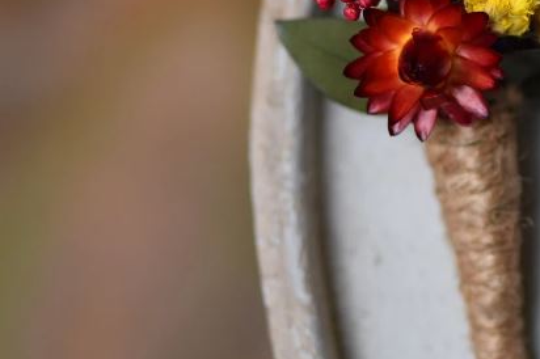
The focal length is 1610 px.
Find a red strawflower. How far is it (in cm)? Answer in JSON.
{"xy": [425, 62], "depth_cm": 18.8}
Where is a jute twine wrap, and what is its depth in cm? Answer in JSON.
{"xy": [489, 267], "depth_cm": 21.4}
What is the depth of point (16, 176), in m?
0.27
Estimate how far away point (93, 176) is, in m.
0.27
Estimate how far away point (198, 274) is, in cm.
27.1
